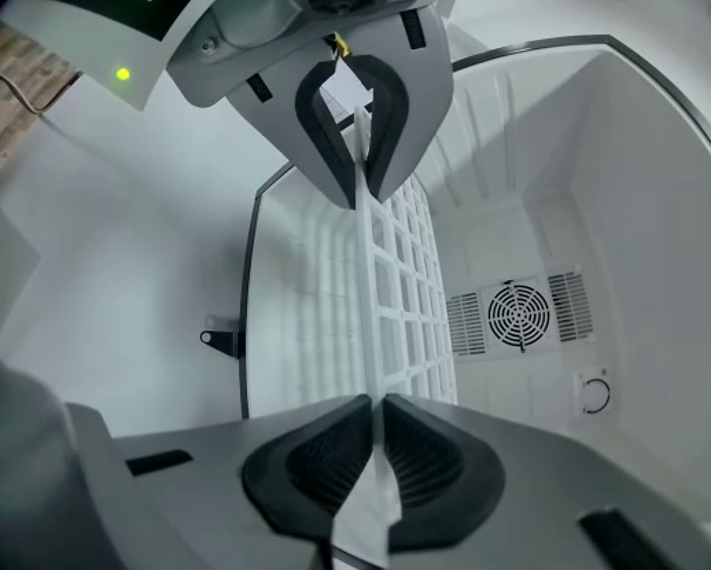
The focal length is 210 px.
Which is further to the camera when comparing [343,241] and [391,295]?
[343,241]

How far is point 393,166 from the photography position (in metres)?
0.098

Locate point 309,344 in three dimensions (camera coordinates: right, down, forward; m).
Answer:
(-0.063, 0.079, 0.272)

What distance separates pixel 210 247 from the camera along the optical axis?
0.814 feet

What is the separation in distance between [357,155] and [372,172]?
4.4 cm

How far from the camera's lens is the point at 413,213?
0.619 ft

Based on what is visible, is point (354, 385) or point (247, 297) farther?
point (354, 385)

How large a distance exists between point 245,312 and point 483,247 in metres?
0.334

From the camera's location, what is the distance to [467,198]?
0.268 m

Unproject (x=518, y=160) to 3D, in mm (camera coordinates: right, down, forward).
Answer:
(195, -156, 186)

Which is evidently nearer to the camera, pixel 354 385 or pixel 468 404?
pixel 468 404

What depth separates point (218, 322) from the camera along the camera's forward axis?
23.8 centimetres

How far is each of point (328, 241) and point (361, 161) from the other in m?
0.200

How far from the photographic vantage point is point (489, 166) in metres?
0.207

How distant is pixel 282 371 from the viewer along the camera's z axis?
0.770 ft

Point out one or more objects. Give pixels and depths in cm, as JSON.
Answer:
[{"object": "shelf", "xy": [406, 294], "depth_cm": 14.9}, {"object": "round fan grille", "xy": [522, 313], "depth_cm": 21.8}]

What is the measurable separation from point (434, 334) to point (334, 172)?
0.136 meters

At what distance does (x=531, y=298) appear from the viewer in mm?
215
